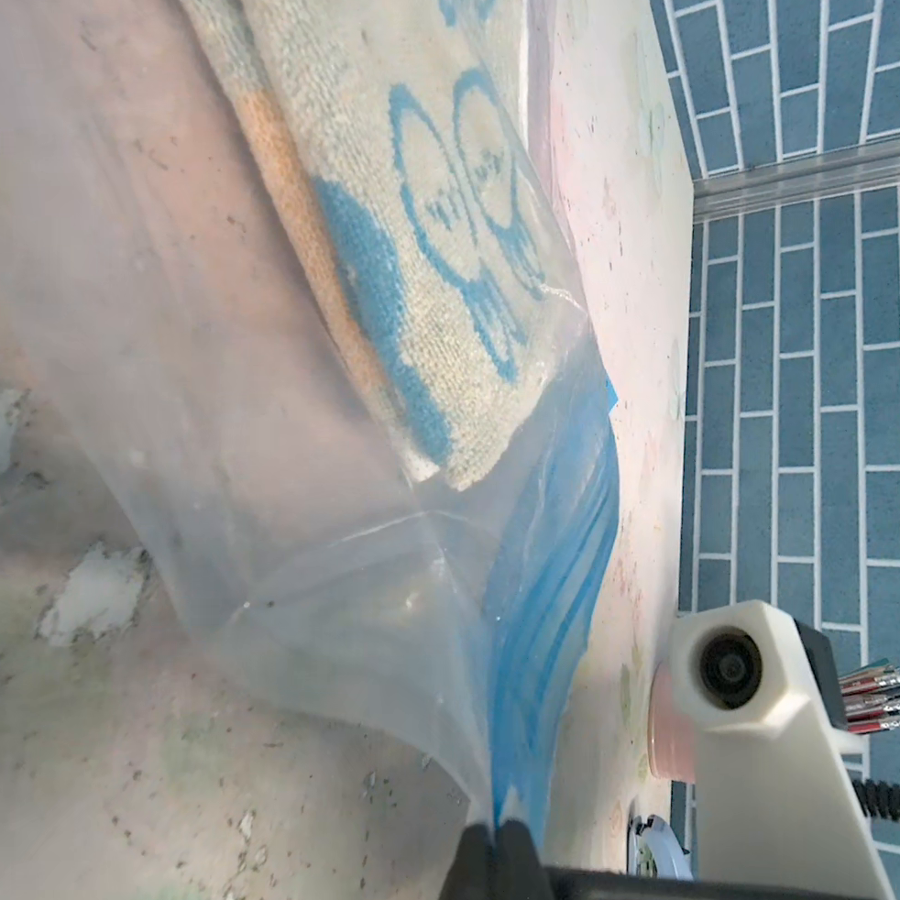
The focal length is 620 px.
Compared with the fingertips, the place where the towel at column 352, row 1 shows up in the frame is higher.
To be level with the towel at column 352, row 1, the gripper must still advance 12.6 cm.
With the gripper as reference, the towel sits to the left.
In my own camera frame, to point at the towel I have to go up.
